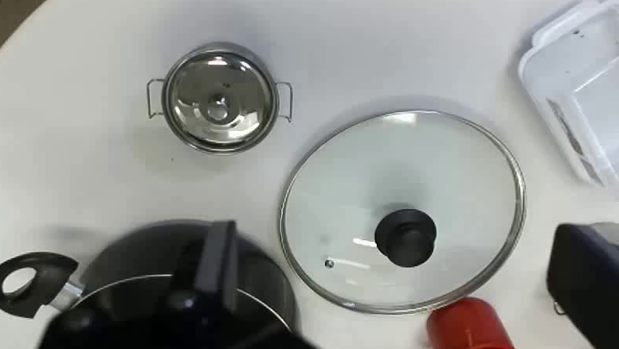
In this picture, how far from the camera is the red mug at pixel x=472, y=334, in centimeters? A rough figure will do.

61 centimeters

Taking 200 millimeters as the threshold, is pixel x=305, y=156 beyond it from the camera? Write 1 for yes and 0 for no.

1

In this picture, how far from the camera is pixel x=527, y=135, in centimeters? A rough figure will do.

57 centimeters

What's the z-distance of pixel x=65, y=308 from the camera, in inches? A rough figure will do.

21 inches

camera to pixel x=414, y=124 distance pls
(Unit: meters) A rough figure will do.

0.56 meters

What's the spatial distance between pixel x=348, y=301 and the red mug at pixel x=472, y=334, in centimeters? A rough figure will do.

14 centimeters

